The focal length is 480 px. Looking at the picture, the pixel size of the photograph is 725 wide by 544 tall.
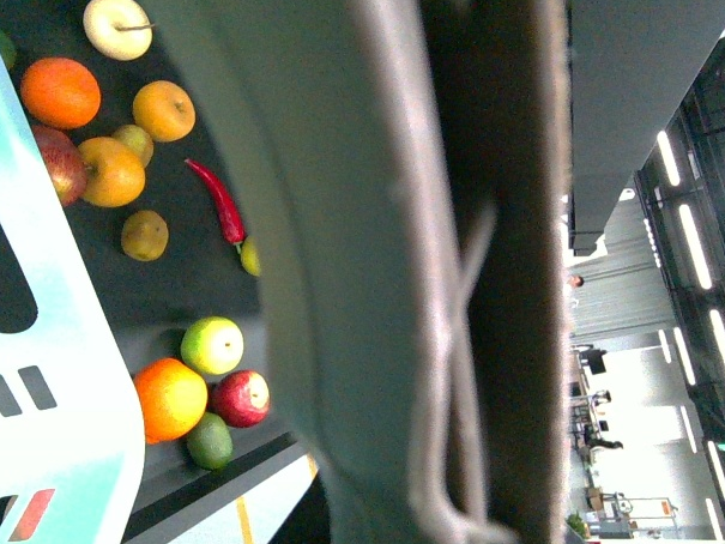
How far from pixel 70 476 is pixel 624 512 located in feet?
0.74

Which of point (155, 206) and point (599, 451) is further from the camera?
point (155, 206)

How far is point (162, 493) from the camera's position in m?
0.07

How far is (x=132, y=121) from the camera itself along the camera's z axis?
0.55 metres

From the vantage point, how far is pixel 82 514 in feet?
0.65

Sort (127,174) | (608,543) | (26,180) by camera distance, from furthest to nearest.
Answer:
(127,174) > (26,180) > (608,543)

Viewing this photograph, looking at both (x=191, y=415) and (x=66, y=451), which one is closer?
(x=66, y=451)

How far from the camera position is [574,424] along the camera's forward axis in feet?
0.26

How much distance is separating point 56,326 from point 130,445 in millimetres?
61

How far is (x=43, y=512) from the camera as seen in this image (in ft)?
0.66

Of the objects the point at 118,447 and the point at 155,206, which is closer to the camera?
the point at 118,447

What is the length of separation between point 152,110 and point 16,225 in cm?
41.5

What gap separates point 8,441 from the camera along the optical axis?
8.64 inches

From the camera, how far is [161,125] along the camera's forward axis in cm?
56.7

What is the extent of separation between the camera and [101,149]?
47.3cm

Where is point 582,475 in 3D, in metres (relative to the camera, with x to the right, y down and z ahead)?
(0.036, 0.033, 0.076)

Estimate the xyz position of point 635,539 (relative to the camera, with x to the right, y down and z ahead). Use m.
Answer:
(0.038, 0.037, 0.066)

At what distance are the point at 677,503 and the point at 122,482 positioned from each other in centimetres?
20.9

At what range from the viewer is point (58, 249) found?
196mm

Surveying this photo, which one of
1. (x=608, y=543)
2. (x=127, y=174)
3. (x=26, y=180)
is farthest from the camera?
(x=127, y=174)

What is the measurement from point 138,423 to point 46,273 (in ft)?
0.25

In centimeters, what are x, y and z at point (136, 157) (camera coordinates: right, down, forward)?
(-24.9, -12.6, 52.1)

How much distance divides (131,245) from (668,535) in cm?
54.3
